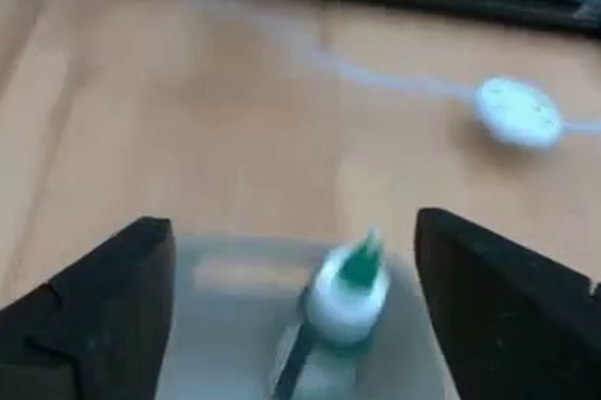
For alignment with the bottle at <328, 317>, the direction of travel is right.
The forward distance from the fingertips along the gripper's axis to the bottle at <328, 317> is 0.097 m.
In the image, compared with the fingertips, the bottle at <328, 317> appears lower.
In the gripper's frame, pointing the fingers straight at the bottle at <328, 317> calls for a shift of 0.024 m to the right and 0.094 m down.
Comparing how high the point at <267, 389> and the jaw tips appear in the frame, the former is lower.
